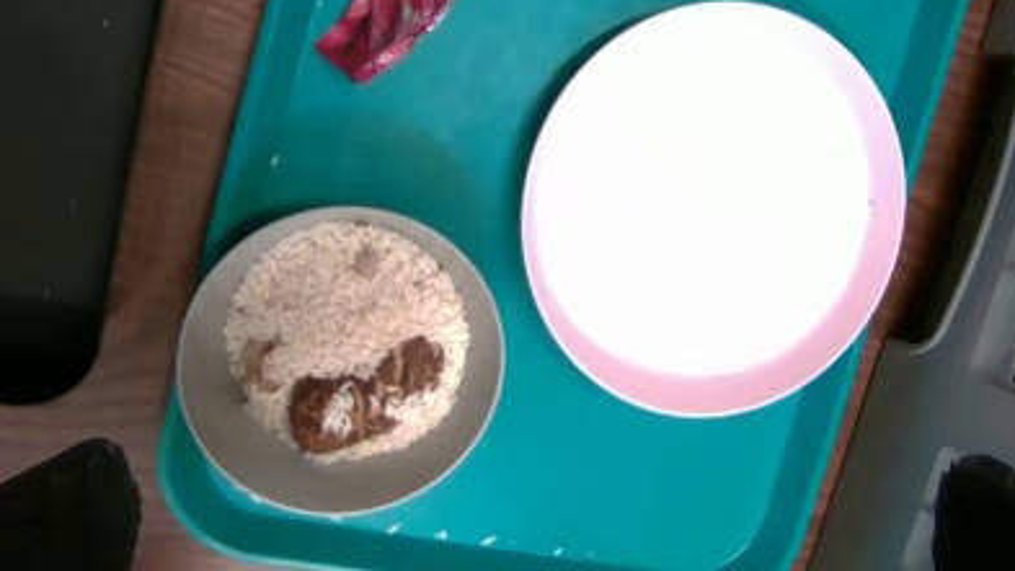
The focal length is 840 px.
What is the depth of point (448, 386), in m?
0.345
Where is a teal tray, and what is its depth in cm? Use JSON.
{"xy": [615, 507], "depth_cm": 40.1}
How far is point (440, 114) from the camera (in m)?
0.357
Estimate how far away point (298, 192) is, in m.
0.347
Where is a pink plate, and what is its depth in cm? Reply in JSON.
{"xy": [711, 210], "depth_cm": 38.9}
